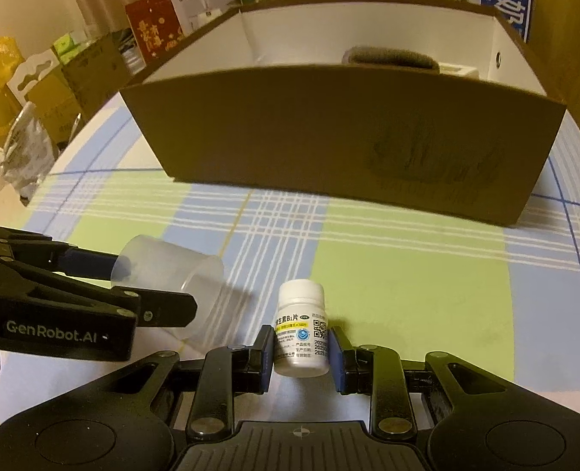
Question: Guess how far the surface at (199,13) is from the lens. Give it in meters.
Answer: 0.467

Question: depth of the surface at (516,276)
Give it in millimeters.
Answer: 191

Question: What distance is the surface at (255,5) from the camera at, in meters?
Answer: 0.358

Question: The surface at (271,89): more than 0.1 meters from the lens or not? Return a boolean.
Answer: True

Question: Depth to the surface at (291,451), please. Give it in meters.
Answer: 0.048

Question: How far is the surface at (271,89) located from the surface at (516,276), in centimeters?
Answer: 21.9

